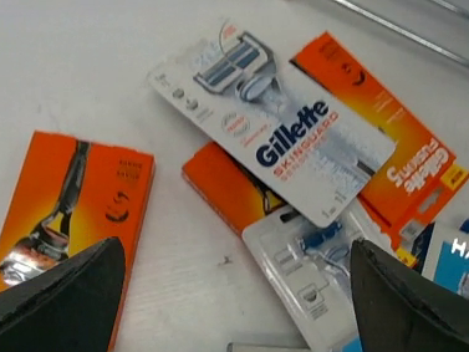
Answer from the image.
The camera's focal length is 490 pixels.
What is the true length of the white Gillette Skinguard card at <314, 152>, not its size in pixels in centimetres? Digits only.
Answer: 19.5
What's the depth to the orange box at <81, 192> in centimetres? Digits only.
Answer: 39.0
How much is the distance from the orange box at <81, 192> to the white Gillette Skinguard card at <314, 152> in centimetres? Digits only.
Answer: 19.0
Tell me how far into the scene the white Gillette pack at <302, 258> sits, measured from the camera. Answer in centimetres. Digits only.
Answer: 39.4
